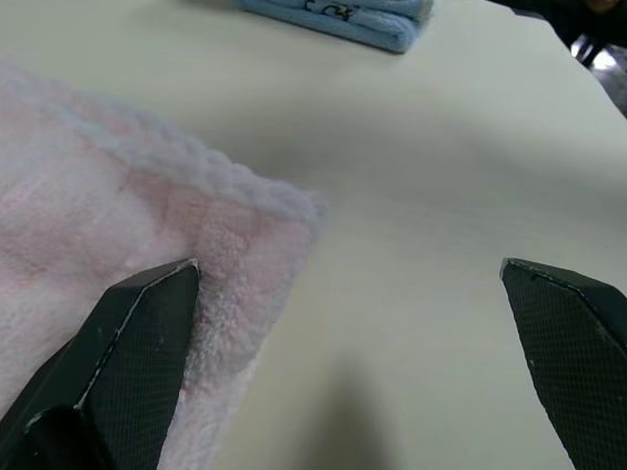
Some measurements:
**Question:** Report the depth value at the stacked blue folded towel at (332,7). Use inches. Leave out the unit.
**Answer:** 13.2

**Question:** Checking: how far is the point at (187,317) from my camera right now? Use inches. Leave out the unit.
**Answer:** 3.5

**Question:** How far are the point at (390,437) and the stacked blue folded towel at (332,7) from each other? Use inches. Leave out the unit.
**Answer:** 12.6

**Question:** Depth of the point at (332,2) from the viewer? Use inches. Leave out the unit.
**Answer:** 13.2

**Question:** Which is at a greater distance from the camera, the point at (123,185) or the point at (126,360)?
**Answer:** point at (123,185)

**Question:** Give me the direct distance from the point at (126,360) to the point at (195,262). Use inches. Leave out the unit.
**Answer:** 1.1

